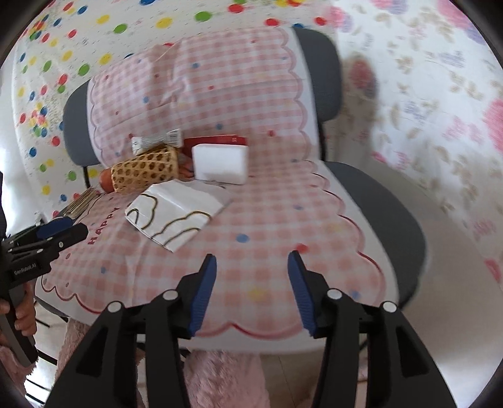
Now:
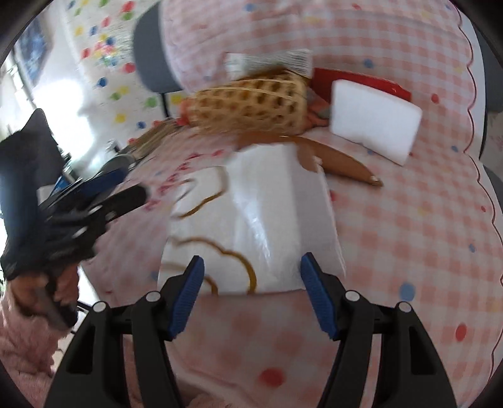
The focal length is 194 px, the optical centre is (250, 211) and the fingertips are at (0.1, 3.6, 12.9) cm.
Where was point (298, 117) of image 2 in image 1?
[174, 174]
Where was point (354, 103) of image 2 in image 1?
[206, 157]
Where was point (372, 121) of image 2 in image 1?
[217, 165]
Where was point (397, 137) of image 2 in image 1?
[233, 169]
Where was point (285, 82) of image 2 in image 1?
[165, 153]
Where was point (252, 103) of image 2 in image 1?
[147, 169]
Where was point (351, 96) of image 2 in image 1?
[204, 153]
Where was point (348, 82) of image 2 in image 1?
[202, 145]
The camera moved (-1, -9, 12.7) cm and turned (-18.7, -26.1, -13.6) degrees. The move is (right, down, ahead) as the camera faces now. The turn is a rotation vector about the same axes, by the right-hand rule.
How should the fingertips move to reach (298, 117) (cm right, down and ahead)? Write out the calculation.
Match in image 1: (174, 174)
Lens distortion: too large to triangulate
Estimated depth ~ 20.2 cm
Right of the camera ~ 5.6 cm
Down from the camera ~ -10.9 cm
From the fingertips = (right, down, depth) - fingertips = (5.6, -10.9, 20.2) - (0.1, 3.6, 12.9) = (5.5, -14.5, 7.3) cm
Between the fingers? no
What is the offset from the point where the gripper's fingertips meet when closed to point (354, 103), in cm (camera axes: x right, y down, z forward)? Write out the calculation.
Match in image 1: (206, 157)
Lens distortion: too large to triangulate
Estimated depth ~ 16.3 cm
Right of the camera ~ 11.1 cm
Down from the camera ~ -11.6 cm
From the fingertips = (right, down, depth) - fingertips = (11.1, -11.6, 16.3) - (0.1, 3.6, 12.9) = (11.0, -15.2, 3.4) cm
Between the fingers? no
